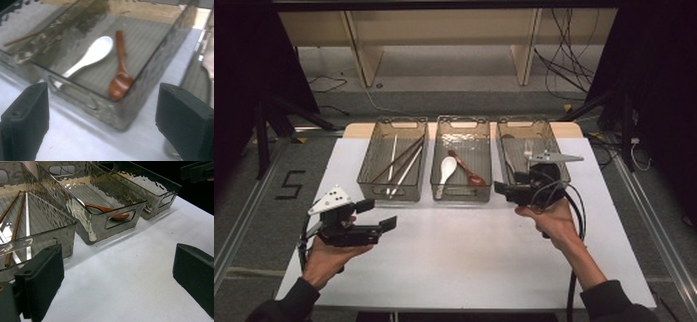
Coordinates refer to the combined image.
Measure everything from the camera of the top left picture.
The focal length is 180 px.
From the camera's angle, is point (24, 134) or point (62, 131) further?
point (62, 131)

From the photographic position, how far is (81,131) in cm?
25.5

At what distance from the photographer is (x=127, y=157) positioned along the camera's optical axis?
8.87 inches

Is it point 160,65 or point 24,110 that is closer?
point 24,110

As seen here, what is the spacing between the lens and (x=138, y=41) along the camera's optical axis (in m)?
0.354

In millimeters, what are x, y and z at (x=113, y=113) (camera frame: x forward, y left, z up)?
(210, -7, -37)

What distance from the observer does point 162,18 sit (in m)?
0.381

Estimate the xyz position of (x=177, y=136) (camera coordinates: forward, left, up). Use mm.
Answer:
(84, -31, -25)

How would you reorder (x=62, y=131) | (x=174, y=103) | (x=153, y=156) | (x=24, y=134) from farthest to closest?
(x=62, y=131) > (x=153, y=156) > (x=174, y=103) > (x=24, y=134)

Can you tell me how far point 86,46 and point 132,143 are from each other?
20.1 cm

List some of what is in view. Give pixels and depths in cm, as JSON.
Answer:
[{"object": "metal knife", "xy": [212, 63], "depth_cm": 29.4}]

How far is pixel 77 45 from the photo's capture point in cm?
33.1

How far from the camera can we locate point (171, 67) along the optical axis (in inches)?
11.97

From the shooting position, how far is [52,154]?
0.784ft

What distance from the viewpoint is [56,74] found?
22.6cm

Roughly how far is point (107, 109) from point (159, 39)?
0.197 m

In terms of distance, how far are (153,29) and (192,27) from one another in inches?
2.63

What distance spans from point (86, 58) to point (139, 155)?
0.181 meters
